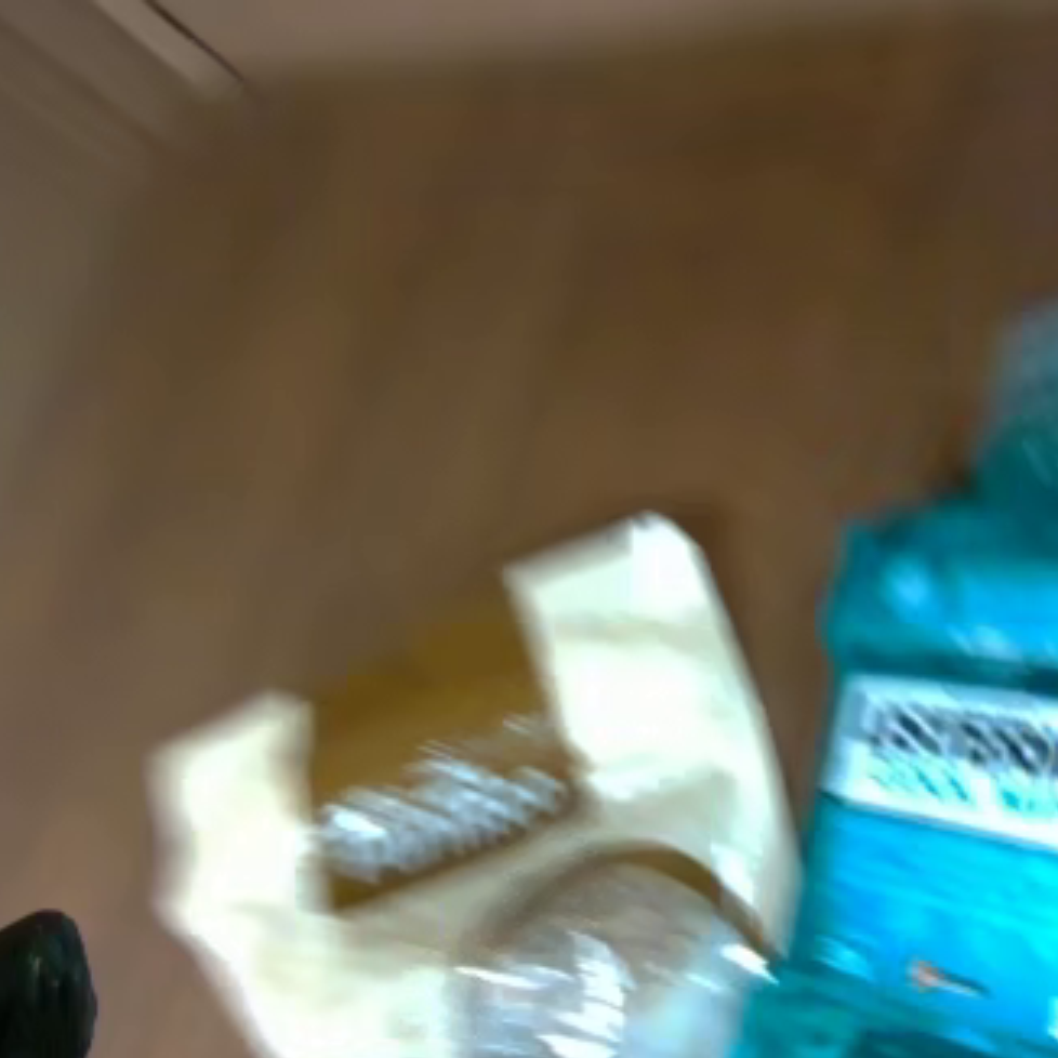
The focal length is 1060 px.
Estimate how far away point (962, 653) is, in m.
0.199
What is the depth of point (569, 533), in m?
0.304
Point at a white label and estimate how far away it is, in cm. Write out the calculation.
Location: (1043, 774)
Edges: (993, 834), (1021, 694)
Apparent span = sqrt((1021 - 993)**2 + (834 - 694)**2) = 143 px
Physical span ~ 2.6 cm
Distance from the camera = focal length * physical span / apparent span = 1060 * 2.6 / 143 = 19.3 cm
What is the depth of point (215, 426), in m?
0.421
